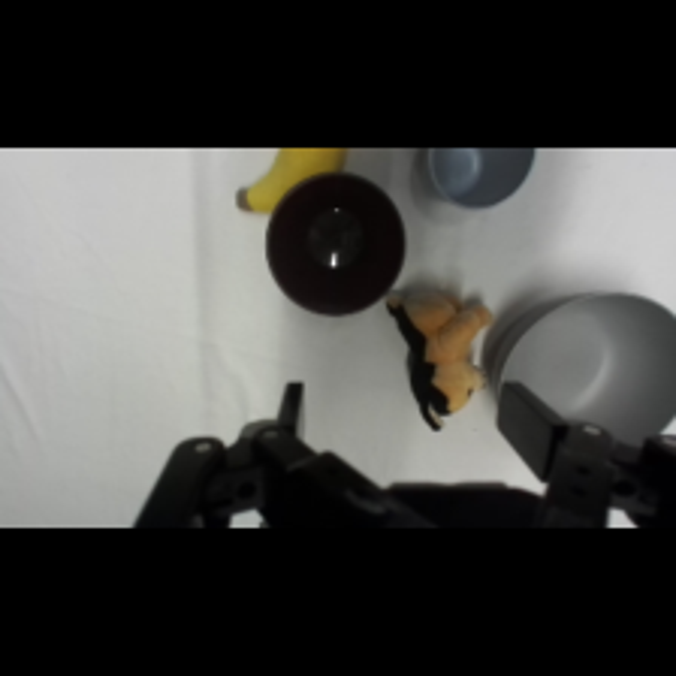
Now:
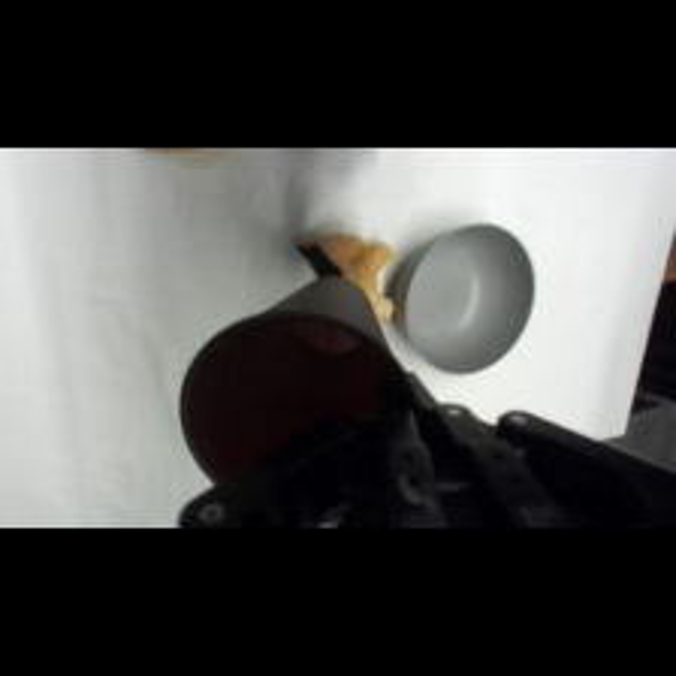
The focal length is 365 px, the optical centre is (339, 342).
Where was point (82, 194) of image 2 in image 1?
[200, 254]
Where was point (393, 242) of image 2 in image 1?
[498, 306]
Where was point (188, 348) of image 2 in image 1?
[274, 391]
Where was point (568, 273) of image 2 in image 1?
out of view
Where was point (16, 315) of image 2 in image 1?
[147, 350]
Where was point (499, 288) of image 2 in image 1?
[641, 366]
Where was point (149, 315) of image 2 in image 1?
[244, 358]
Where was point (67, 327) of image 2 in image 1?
[181, 363]
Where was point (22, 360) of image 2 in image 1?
[148, 385]
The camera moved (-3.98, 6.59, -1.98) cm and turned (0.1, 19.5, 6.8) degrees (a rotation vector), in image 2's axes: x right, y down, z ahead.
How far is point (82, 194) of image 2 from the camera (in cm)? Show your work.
Same point in image 1: (200, 254)
Lens distortion: small
Without the rotation = (200, 254) rotated by (-0.1, -19.5, -6.8) degrees = (16, 264)
Shift in y = 264 - 194 = 70 px
Pixels from centre = 264 - 342 = -78 px
Depth = (focal length × move down - pixels from centre × move ahead) / shift = (365 × 6.59 - (-78) × (-1.98)) / 70 = (2405.35 - 154.44) / 70 = 2250.91 / 70 = 32.2 cm
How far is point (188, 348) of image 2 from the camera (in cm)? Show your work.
Same point in image 1: (274, 391)
Lens distortion: small
Without the rotation = (274, 391) rotated by (-0.1, -19.5, -6.8) degrees = (140, 414)
Shift in y = 414 - 348 = 66 px
Pixels from centre = 414 - 342 = 72 px
Depth = (focal length × move down - pixels from centre × move ahead) / shift = (365 × 6.59 - 72 × (-1.98)) / 66 = (2405.35 - (-142.56)) / 66 = 2547.91 / 66 = 38.6 cm
